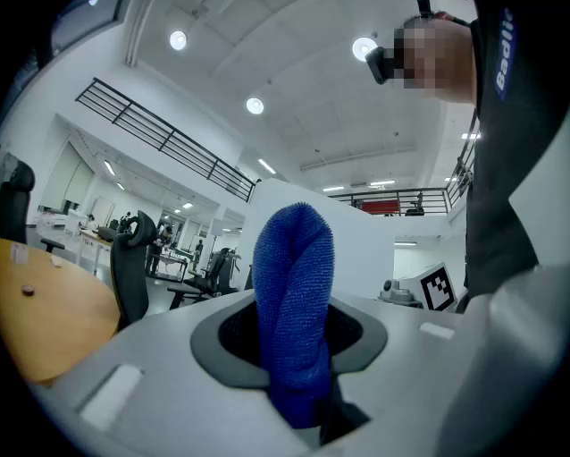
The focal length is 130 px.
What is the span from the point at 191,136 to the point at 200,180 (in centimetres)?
137.6

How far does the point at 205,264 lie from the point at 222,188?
2.226 m

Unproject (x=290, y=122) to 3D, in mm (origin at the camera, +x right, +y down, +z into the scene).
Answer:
(214, -4131, 4449)

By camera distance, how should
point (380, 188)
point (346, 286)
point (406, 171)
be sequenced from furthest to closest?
point (380, 188) → point (406, 171) → point (346, 286)

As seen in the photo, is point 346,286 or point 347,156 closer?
point 346,286

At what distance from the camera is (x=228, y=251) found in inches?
94.08

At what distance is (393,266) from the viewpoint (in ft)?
5.657

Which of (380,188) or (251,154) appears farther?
(380,188)

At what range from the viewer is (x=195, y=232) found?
6.899 meters

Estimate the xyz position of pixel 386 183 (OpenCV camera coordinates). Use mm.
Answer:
(5061, -2210, 5580)

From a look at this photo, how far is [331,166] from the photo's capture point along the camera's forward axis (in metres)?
6.060

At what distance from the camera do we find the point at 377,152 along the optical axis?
447.7cm

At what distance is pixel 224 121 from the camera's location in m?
3.444

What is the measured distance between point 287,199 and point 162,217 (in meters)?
6.911

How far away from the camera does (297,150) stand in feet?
19.141

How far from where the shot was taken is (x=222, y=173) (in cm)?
385.2

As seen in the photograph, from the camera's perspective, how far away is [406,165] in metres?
4.358

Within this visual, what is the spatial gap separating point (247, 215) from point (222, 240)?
4.443 meters

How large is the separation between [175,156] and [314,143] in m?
5.182

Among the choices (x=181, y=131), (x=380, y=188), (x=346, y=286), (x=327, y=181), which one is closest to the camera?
(x=346, y=286)

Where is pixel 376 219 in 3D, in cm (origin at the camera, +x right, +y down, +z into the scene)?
(159.2, -14.8, 207.5)

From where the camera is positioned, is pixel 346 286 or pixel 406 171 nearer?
pixel 346 286

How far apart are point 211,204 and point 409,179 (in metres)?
8.709
